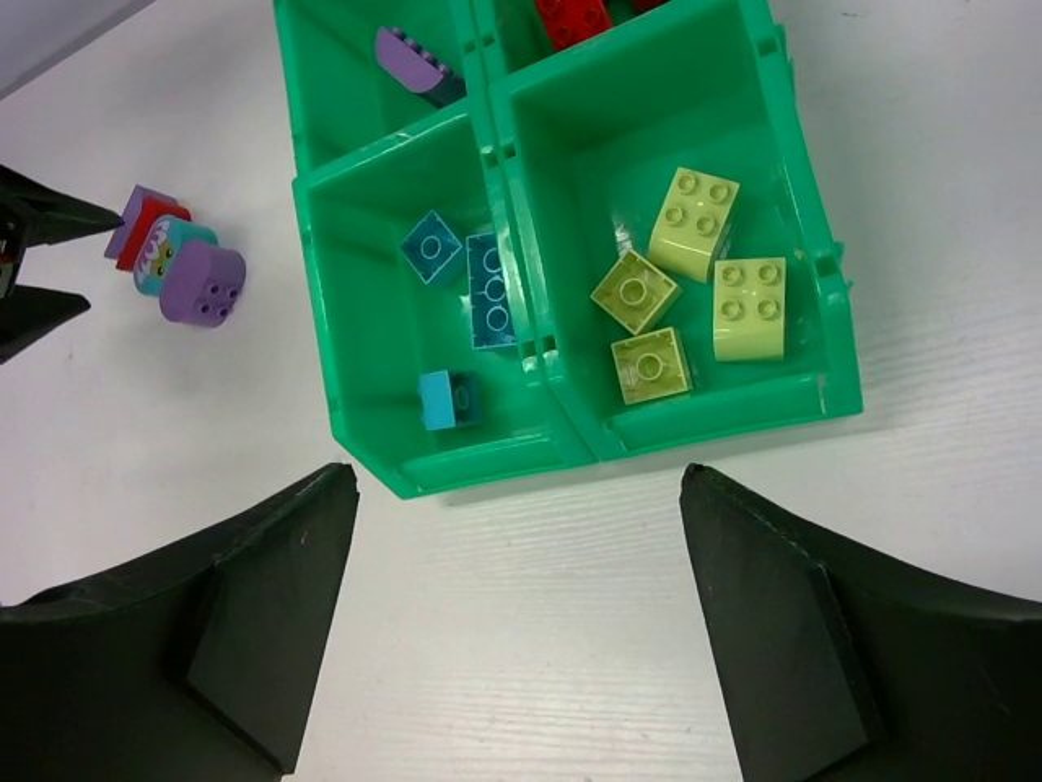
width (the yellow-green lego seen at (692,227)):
3.5 cm.
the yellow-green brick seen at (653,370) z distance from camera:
31.5 cm.
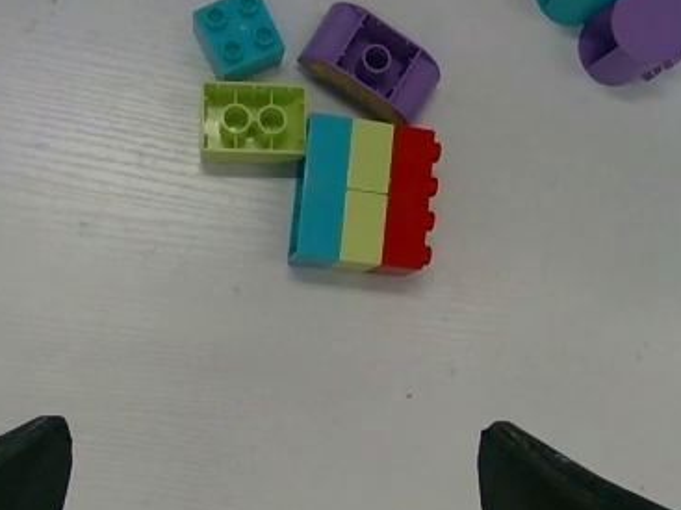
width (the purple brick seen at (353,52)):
3.5 cm.
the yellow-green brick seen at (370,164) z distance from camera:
31.9 cm.
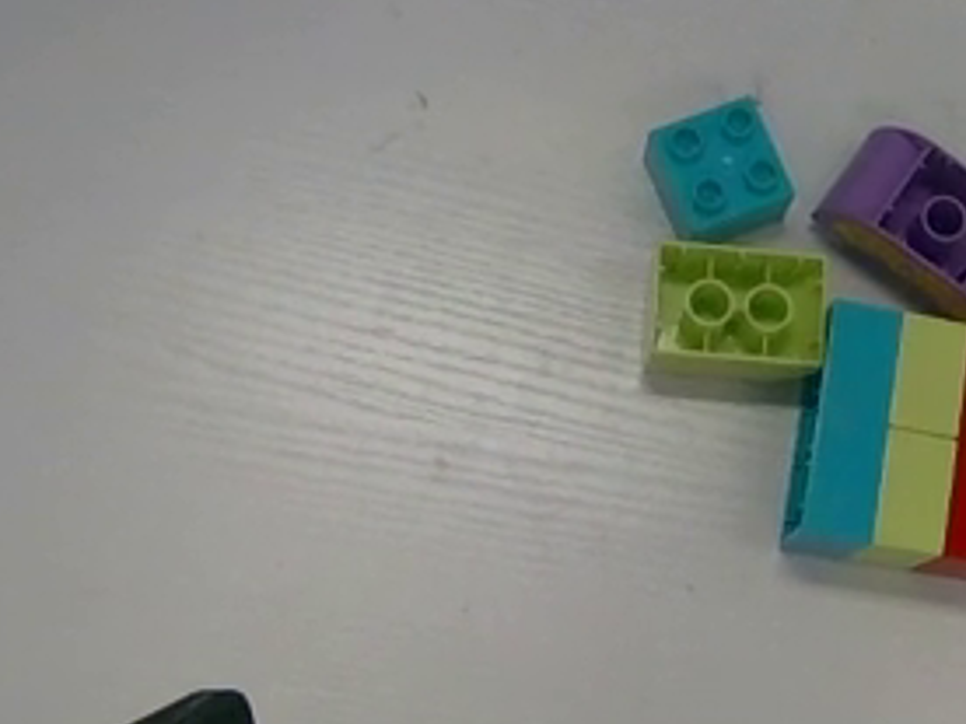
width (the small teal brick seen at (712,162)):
3.5 cm.
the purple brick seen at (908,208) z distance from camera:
38.6 cm.
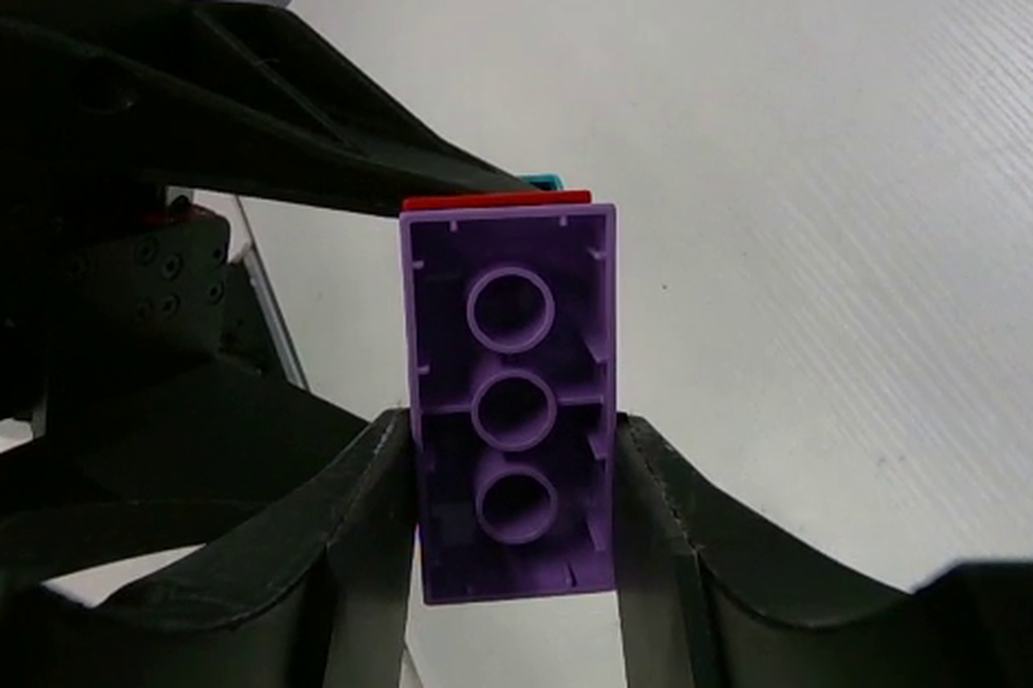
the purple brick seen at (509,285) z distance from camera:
13.3 cm.
